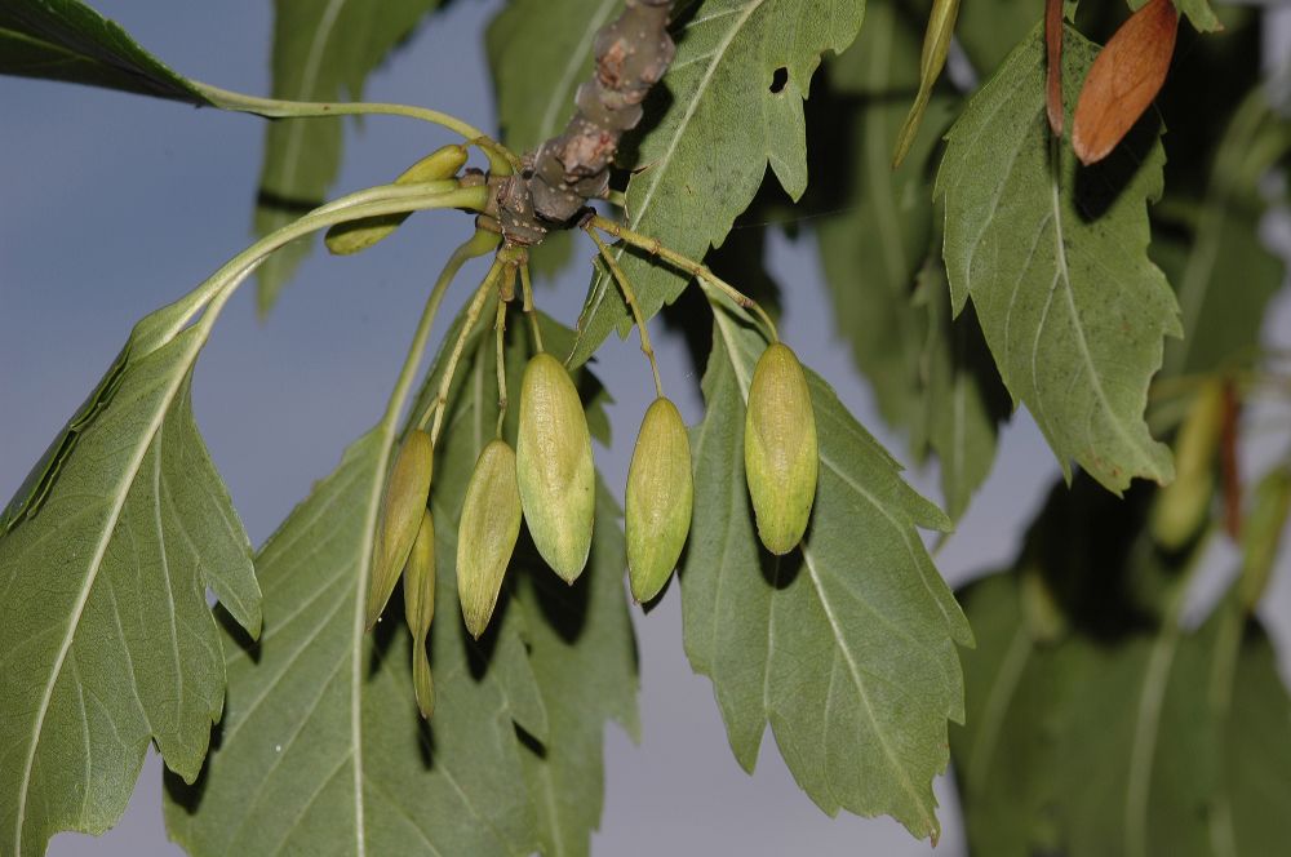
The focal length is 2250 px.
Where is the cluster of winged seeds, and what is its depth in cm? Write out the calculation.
Location: (572, 489)
Opposite edges: (375, 563), (812, 423)
Apparent size = sqrt((812 - 375)^2 + (563 - 423)^2) = 459 px
Physical size: about 4.4 cm
Depth = focal length * physical size / apparent size = 2250 * 4.4 / 459 = 21.6 cm
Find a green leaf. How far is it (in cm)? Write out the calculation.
Location: (821, 612)
Opposite edges: (721, 310), (922, 836)
Apparent size = sqrt((922 - 721)^2 + (836 - 310)^2) = 563 px
Physical size: about 6.2 cm
Depth = focal length * physical size / apparent size = 2250 * 6.2 / 563 = 24.8 cm
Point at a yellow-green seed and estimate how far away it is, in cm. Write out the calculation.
Location: (557, 467)
Opposite edges: (544, 354), (567, 581)
Apparent size = sqrt((567 - 544)^2 + (581 - 354)^2) = 228 px
Physical size: about 2.2 cm
Depth = focal length * physical size / apparent size = 2250 * 2.2 / 228 = 21.7 cm
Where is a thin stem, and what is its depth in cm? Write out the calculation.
Location: (305, 226)
Opposite edges: (140, 342), (483, 187)
Apparent size = sqrt((483 - 140)^2 + (342 - 187)^2) = 376 px
Physical size: about 4.0 cm
Depth = focal length * physical size / apparent size = 2250 * 4.0 / 376 = 23.9 cm
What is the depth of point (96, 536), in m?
0.241
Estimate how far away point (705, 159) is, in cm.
23.1
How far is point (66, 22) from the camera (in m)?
0.225
